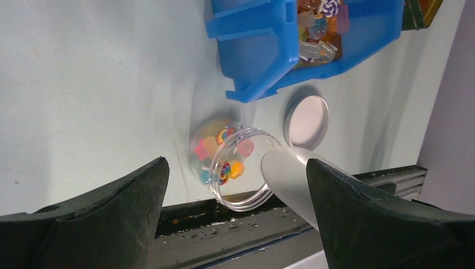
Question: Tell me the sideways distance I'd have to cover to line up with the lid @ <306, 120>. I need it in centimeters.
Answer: 10.1 centimeters right

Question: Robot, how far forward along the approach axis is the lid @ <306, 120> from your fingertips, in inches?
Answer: About 6.2 inches

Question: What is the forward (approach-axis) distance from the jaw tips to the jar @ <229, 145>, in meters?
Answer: About 0.050 meters

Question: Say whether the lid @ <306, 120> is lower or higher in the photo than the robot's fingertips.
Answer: Higher

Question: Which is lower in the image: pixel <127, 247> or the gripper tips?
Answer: Pixel <127, 247>

